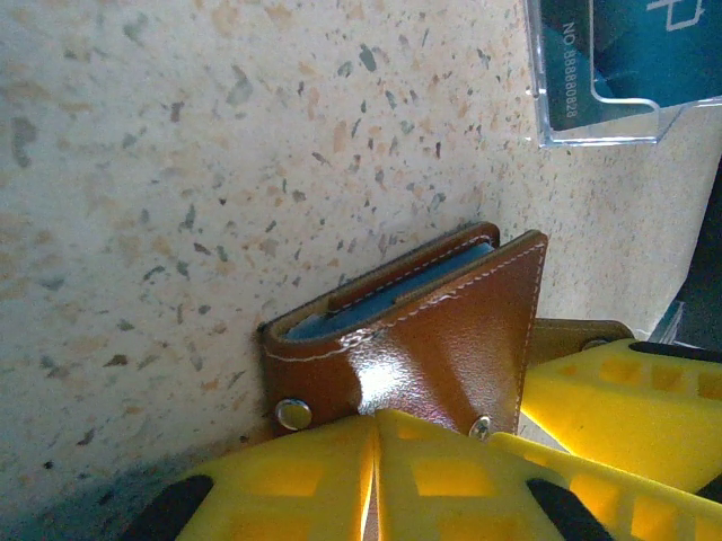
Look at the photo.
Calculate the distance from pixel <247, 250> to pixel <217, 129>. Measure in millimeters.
19 mm
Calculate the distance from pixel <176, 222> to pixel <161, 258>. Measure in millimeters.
5 mm
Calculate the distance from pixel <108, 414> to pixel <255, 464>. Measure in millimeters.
23 mm
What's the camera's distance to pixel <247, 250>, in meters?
0.070 m
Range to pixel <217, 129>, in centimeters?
6.2 cm
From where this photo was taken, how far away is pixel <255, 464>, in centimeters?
6.8 cm
